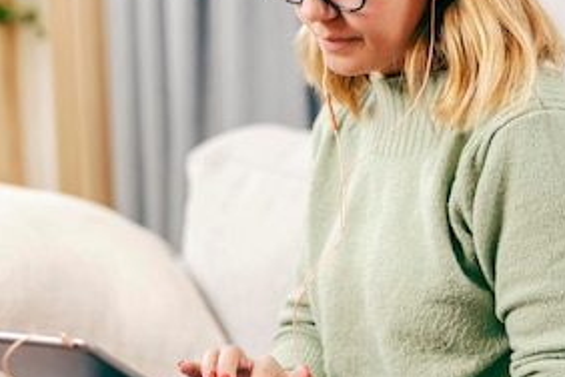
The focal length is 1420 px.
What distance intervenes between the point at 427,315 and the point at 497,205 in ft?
0.45

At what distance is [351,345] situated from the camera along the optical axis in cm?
142

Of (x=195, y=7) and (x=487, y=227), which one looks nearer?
(x=487, y=227)

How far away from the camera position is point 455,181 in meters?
1.27

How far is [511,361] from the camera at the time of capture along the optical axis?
4.03ft

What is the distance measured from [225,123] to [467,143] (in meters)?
1.49

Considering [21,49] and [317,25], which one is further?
[21,49]

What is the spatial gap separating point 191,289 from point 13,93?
1.39 metres

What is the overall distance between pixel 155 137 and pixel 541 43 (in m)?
1.61

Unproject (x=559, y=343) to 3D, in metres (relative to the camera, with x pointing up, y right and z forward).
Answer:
(-0.13, 0.23, 1.16)

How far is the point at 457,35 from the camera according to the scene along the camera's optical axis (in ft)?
4.26

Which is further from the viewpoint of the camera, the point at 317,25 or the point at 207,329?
the point at 207,329

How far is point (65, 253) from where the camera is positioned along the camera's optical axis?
190 centimetres

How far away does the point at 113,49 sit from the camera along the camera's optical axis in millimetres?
2937

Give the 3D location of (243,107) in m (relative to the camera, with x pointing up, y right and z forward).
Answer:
(0.15, -0.07, 2.67)

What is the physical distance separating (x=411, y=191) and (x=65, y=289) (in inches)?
25.7

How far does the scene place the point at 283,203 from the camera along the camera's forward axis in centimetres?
201

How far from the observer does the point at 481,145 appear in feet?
4.09

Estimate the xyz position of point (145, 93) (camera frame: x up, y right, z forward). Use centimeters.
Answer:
(19, -27, 284)

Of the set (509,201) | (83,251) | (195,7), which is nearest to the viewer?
(509,201)

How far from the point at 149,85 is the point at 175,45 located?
0.36 feet

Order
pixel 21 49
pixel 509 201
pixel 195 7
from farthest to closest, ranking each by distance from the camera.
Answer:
pixel 21 49, pixel 195 7, pixel 509 201

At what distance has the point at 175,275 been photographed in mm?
2024
